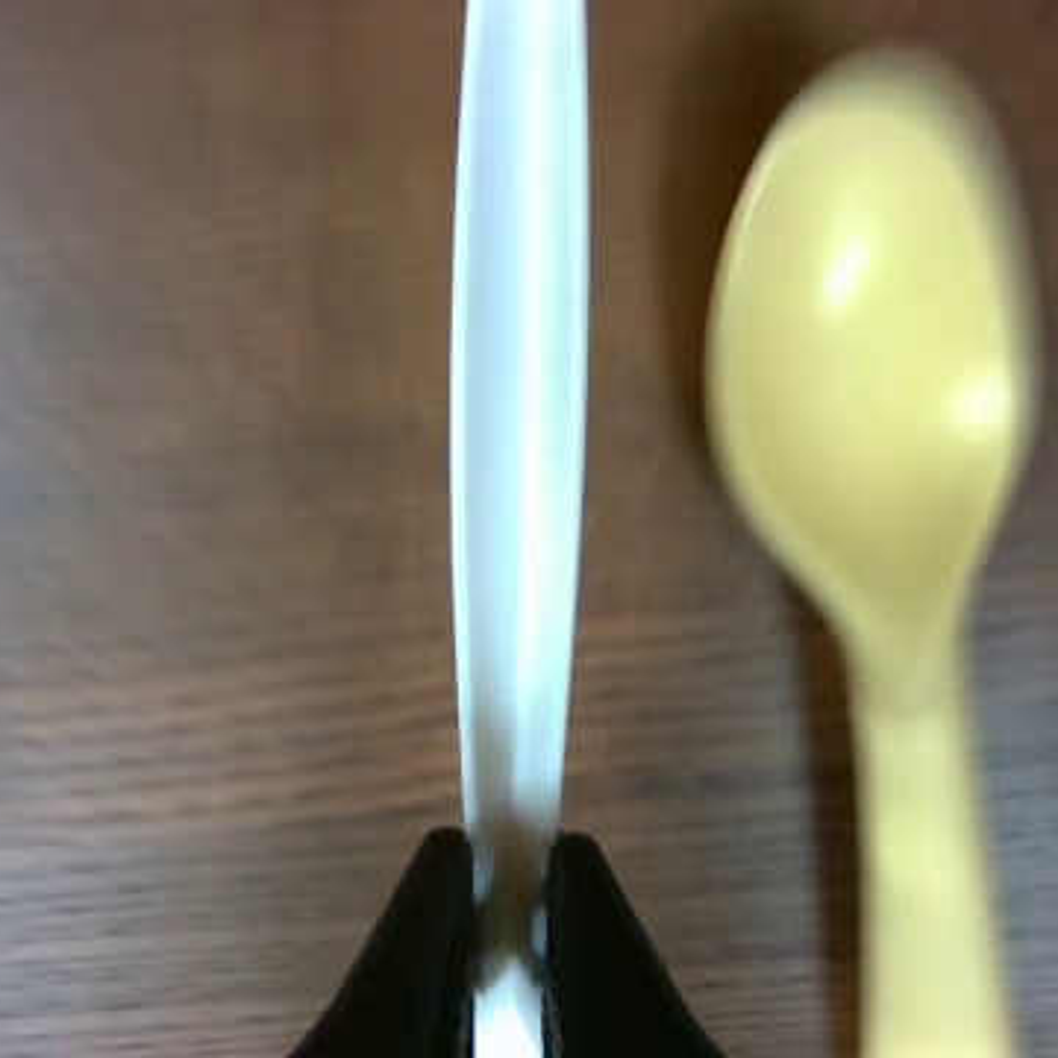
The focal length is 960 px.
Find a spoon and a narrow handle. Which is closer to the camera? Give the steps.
Spoon: at (874, 292), depth: about 9.6 cm
Narrow handle: at (938, 1015), depth: about 13.0 cm
Depths: 9.6 < 13.0
Closer to the camera: spoon
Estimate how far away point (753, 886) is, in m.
0.129
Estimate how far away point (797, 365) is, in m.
0.098
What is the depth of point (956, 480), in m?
0.101
